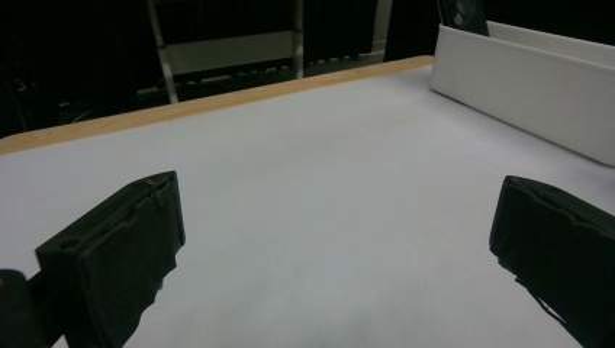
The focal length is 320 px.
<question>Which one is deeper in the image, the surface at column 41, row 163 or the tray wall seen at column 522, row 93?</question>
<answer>The tray wall seen at column 522, row 93.</answer>
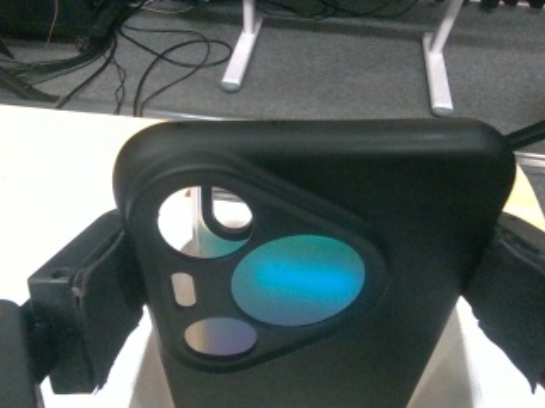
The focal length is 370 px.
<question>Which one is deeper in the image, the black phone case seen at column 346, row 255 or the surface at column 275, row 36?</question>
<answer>The surface at column 275, row 36.</answer>
